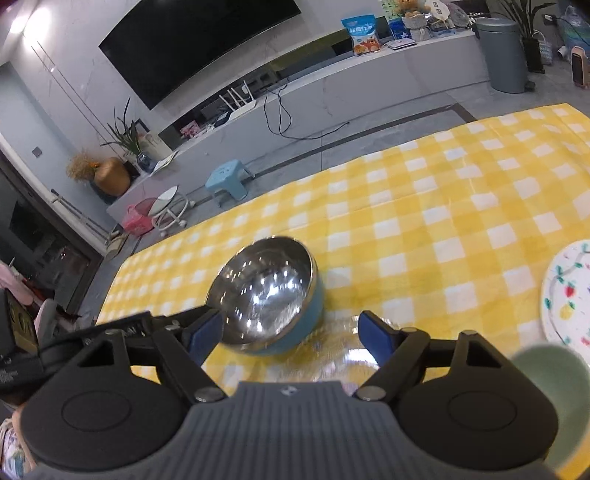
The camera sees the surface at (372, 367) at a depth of 22 cm.
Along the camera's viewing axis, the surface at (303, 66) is 143 cm out.
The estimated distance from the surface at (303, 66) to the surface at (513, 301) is 171 cm.
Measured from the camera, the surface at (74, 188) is 191 cm away.
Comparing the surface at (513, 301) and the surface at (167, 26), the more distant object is the surface at (167, 26).
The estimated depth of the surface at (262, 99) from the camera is 147 cm.
